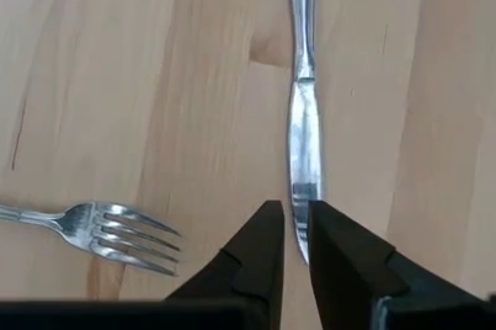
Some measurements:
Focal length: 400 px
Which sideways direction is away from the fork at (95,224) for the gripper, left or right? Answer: Right.
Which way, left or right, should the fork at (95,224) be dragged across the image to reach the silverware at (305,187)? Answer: Right.
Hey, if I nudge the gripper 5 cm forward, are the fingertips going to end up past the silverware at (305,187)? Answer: No.
